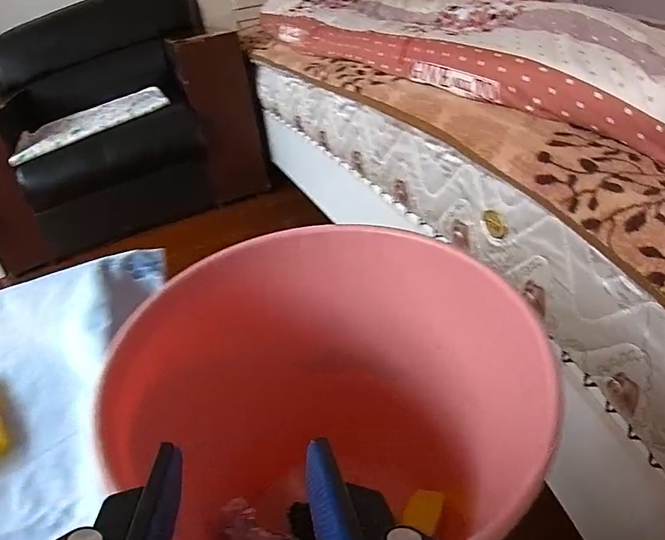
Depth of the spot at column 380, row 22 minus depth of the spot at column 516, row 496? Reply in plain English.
The difference in camera distance, the spot at column 380, row 22 minus the spot at column 516, row 496, is 0.723 m.
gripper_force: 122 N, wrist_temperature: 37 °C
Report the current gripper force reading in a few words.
122 N
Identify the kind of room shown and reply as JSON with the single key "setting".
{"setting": "bedroom"}
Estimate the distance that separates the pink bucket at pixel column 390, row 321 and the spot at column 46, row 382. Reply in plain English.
The estimated distance from the spot at column 46, row 382 to the pink bucket at pixel column 390, row 321 is 0.236 m.
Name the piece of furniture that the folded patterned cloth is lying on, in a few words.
the black armchair
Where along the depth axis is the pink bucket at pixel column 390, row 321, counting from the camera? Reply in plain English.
The photo places the pink bucket at pixel column 390, row 321 at a depth of 0.316 m.
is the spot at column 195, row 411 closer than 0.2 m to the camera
No
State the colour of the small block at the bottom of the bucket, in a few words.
yellow-orange
